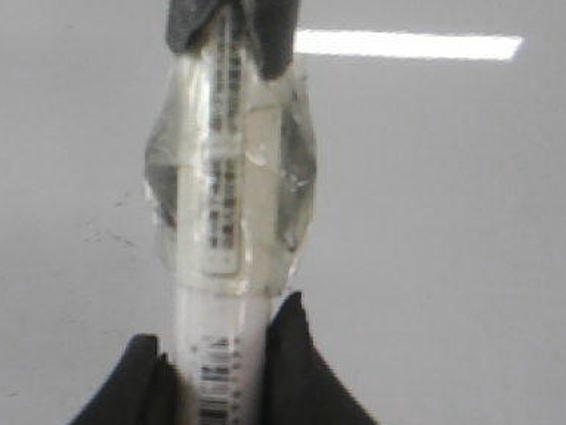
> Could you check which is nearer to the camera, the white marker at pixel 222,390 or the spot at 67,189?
white marker at pixel 222,390
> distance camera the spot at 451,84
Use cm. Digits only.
25.4
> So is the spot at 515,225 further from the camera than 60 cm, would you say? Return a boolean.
False
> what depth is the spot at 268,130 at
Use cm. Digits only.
10.7
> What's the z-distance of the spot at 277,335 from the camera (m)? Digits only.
0.112
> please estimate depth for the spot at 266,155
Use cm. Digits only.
10.7
